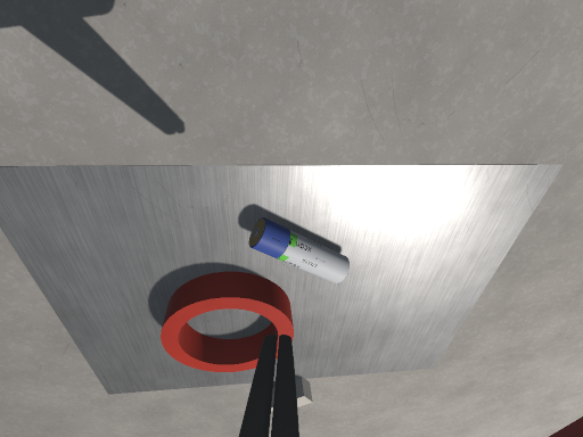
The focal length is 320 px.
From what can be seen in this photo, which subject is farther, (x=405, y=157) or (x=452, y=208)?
(x=452, y=208)

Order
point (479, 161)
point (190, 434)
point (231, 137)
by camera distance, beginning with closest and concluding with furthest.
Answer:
point (231, 137) → point (479, 161) → point (190, 434)

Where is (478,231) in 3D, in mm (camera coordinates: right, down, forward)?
(140, 10, 236)

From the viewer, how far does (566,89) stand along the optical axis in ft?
0.577

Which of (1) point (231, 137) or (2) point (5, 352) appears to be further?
(2) point (5, 352)

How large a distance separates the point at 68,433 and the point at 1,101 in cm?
39.4

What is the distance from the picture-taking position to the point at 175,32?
141 millimetres

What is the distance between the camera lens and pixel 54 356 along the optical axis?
0.908ft

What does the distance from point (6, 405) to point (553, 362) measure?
61.1cm

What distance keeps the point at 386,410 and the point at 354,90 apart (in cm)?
42.6

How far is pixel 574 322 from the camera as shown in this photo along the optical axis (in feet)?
1.097

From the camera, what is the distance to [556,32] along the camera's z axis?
0.157 meters

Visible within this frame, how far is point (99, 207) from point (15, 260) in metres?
0.076

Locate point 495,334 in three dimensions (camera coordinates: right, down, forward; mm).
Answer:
(214, 121, 332)

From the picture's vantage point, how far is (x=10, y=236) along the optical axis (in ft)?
0.645

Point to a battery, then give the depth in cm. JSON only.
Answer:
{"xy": [298, 250], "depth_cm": 20.3}

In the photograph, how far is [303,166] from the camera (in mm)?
188

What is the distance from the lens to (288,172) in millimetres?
189
